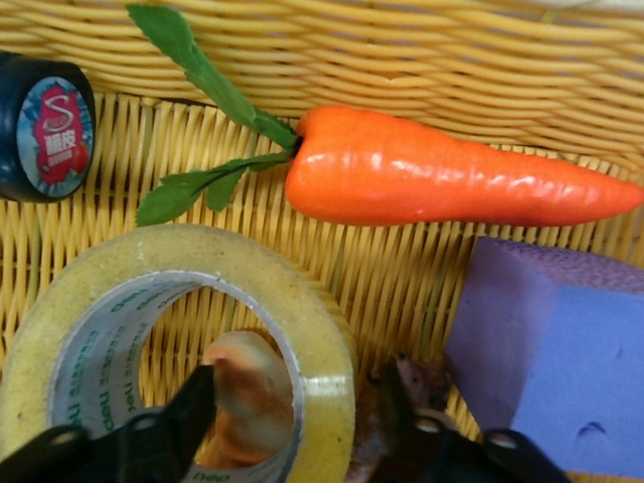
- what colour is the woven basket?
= the basket is yellow.
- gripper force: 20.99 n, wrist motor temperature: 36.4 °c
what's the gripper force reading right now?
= the gripper force is 20.99 n.
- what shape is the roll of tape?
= a round ring
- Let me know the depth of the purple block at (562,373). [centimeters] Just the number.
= 11.9
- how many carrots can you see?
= there's just one carrot.
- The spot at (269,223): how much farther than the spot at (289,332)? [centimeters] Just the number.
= 5.6
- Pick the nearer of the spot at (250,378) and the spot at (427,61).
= spot at (427,61)
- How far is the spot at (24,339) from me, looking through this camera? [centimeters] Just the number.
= 12.1
